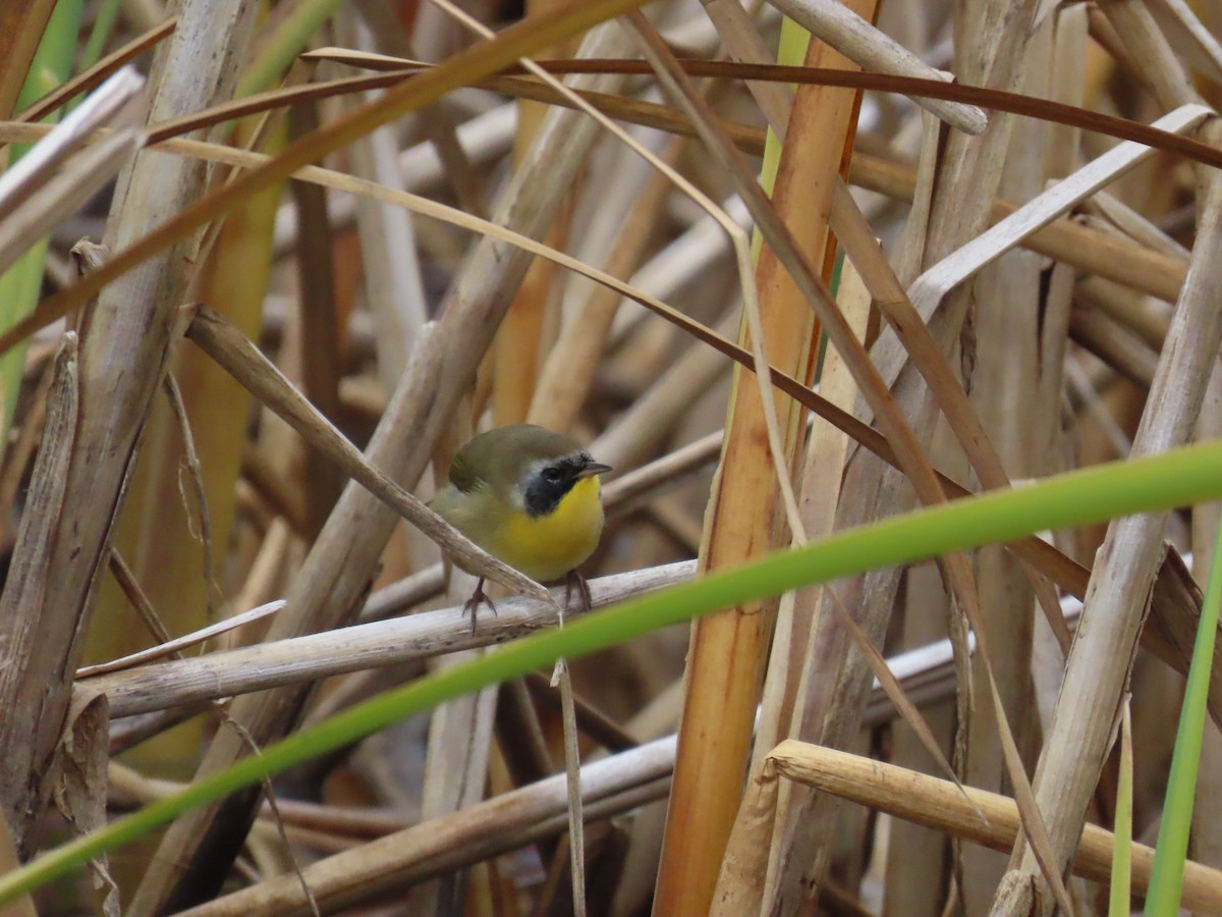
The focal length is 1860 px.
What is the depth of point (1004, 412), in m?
0.497
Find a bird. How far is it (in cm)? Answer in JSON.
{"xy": [526, 503], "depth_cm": 56.5}
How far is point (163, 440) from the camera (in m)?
0.543
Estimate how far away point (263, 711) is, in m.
0.500
